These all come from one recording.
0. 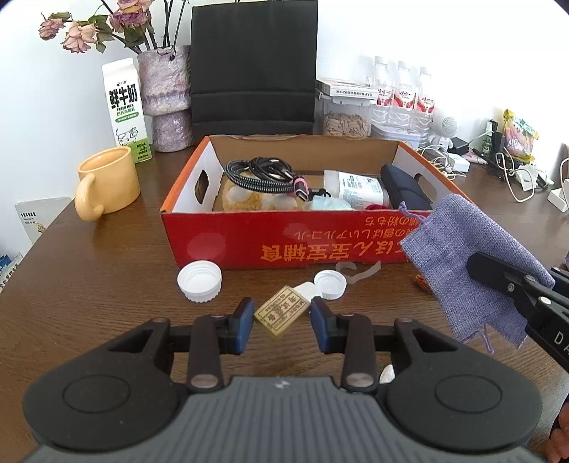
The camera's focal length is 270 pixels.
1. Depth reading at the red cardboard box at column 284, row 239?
Approximately 236 mm
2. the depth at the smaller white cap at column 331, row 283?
Approximately 238 mm
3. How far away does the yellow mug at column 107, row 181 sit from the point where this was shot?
Approximately 315 mm
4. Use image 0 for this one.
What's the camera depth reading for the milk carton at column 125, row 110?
Approximately 420 mm
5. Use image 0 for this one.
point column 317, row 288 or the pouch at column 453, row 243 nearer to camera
The pouch at column 453, row 243
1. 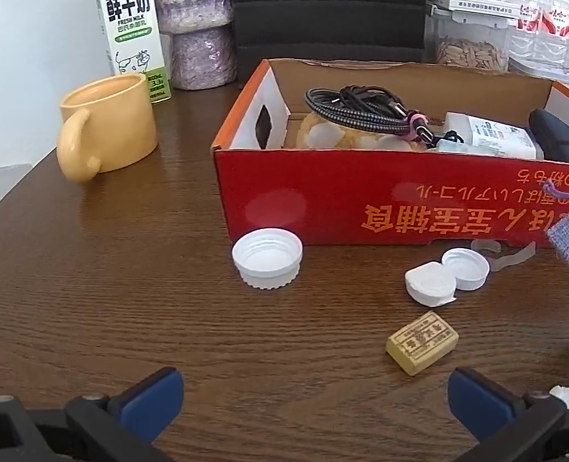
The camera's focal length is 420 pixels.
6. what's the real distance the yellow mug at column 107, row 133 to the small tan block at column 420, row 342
Approximately 330 mm
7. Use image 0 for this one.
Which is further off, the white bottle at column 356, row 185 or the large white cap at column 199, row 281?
The white bottle
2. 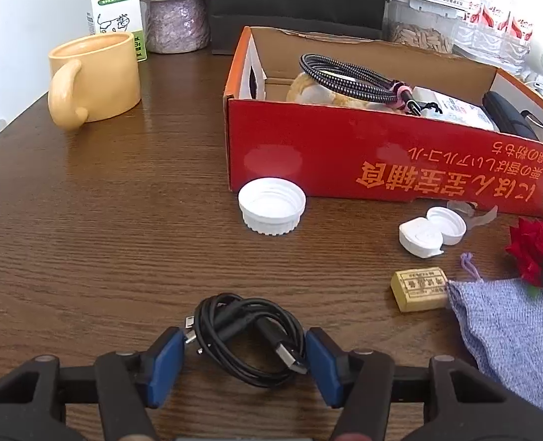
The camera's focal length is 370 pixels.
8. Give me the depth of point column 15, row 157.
Approximately 292 mm
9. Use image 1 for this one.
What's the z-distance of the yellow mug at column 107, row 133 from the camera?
Approximately 366 mm
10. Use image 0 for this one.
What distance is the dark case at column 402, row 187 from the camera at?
Approximately 299 mm
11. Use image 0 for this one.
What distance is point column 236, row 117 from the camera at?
Approximately 500 mm
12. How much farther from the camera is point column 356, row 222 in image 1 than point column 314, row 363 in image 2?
127 mm
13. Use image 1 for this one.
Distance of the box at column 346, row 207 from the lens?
Approximately 248 mm
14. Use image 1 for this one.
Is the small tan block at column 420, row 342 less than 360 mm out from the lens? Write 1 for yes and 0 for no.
1
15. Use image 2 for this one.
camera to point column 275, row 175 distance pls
Approximately 243 mm
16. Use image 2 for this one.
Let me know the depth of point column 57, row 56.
Approximately 320 mm
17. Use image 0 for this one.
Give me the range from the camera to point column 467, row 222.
Approximately 149 mm
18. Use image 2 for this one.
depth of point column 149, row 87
Approximately 416 mm
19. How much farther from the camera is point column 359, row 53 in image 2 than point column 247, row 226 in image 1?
131 mm
